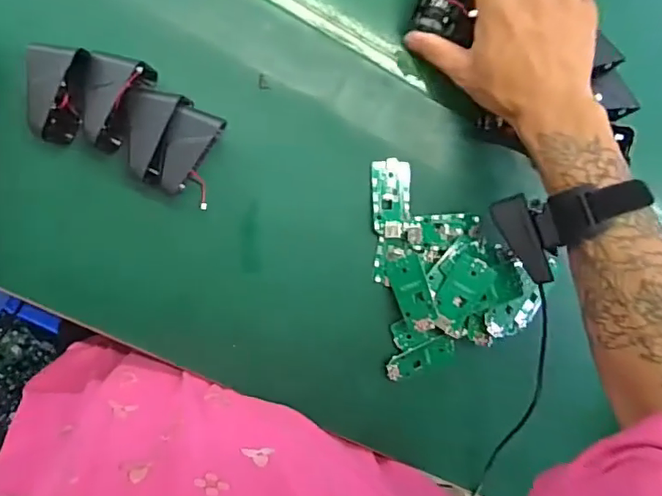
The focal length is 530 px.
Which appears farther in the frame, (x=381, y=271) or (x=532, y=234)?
(x=381, y=271)

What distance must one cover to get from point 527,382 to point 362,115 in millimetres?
269

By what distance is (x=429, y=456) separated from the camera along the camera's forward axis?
1.650 ft

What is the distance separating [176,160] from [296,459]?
22.5cm

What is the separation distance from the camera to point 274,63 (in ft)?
1.359

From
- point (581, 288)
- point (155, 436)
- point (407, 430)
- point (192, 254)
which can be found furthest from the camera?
point (407, 430)

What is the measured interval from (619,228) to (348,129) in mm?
210

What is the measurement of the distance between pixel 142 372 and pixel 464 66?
35.9cm

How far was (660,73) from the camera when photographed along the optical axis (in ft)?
3.633

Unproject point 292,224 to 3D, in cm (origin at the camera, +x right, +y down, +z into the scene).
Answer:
(-3.2, -2.0, 43.8)

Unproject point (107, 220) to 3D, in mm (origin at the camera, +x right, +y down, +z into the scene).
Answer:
(-176, -22, 404)

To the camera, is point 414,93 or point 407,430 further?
point 407,430

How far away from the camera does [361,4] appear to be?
2.127ft

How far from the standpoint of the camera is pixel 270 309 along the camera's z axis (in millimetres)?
446

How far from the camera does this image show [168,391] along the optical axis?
1.348 feet

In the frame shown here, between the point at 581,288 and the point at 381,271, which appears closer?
the point at 581,288

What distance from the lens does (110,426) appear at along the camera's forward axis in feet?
1.176

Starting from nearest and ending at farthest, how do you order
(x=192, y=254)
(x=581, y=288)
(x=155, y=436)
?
1. (x=155, y=436)
2. (x=581, y=288)
3. (x=192, y=254)

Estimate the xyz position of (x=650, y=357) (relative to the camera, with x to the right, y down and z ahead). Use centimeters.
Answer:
(20.0, 6.9, 34.5)

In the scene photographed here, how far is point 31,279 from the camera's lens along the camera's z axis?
15.59 inches

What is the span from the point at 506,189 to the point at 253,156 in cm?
22.0

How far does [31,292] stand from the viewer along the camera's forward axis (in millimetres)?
397

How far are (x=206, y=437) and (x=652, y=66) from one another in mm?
1202
